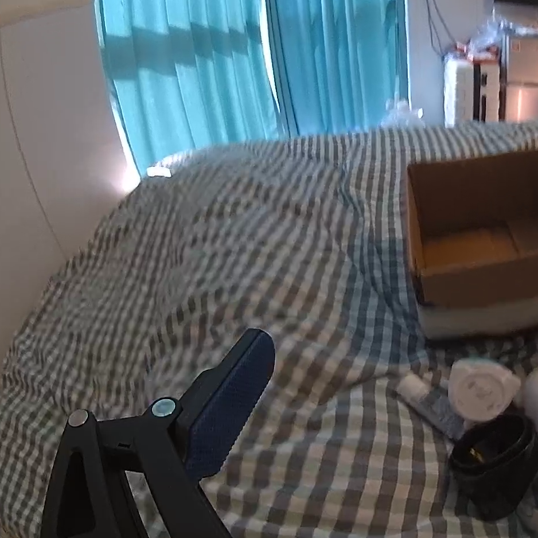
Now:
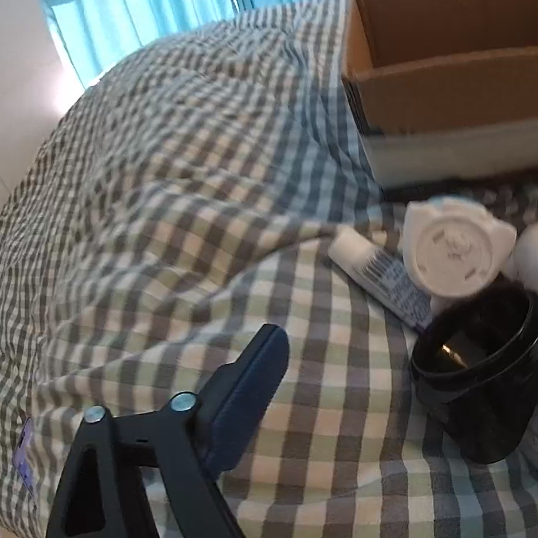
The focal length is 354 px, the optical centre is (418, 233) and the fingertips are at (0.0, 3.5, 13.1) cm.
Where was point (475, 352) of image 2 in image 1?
[490, 453]
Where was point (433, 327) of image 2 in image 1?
[465, 438]
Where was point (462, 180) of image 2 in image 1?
[487, 335]
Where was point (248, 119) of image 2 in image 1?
[319, 265]
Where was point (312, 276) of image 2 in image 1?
[385, 403]
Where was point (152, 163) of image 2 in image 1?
[251, 301]
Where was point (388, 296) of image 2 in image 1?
[435, 418]
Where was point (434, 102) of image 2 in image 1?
[472, 290]
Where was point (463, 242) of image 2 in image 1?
[486, 388]
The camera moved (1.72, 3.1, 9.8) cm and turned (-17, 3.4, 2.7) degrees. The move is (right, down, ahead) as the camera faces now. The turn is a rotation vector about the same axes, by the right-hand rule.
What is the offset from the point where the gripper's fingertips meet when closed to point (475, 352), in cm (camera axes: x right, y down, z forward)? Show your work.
Same point in image 1: (490, 453)
Lens distortion: too large to triangulate
Depth ≈ 14.2 cm
Right of the camera ≈ 2.4 cm
Down from the camera ≈ 5.0 cm
Offset = (right, down, depth) − fingertips = (2.4, 5.0, 14.2) − (0.0, 3.5, 13.1) = (2.4, 1.5, 1.1) cm
If I closed now, would that point be between the fingertips? maybe
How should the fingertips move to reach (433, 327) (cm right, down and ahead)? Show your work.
Same point in image 1: (465, 438)
Lens distortion: too large to triangulate
Depth ≈ 15.0 cm
Right of the camera = (x − centre x) × depth / focal length = (433 − 418) × 15.0 / 354 = 0.6 cm
Down from the camera = (y − centre y) × depth / focal length = (327 − 233) × 15.0 / 354 = 4.0 cm
Offset = (right, down, depth) − fingertips = (0.6, 4.0, 15.0) − (0.0, 3.5, 13.1) = (0.6, 0.5, 1.9) cm
If I closed now, would that point be between the fingertips? no
